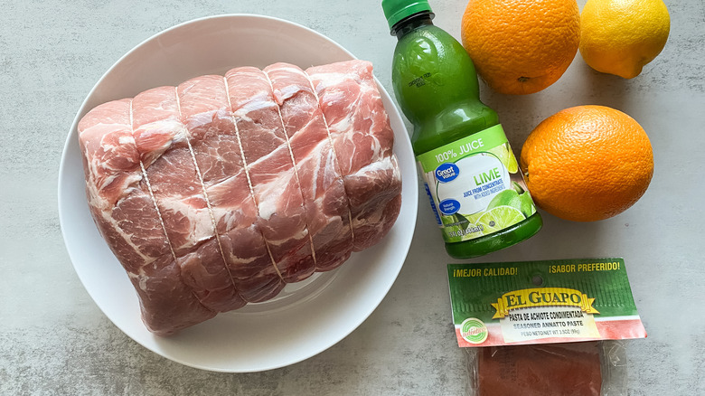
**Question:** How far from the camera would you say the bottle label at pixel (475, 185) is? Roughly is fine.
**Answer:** 402 millimeters

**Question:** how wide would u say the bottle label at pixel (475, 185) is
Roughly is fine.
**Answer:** 65 millimeters

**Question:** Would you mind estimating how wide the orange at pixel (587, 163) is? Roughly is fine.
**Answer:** 84 millimeters

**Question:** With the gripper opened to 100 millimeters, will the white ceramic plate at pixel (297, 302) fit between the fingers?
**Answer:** nope

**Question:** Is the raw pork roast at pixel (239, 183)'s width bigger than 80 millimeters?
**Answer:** yep

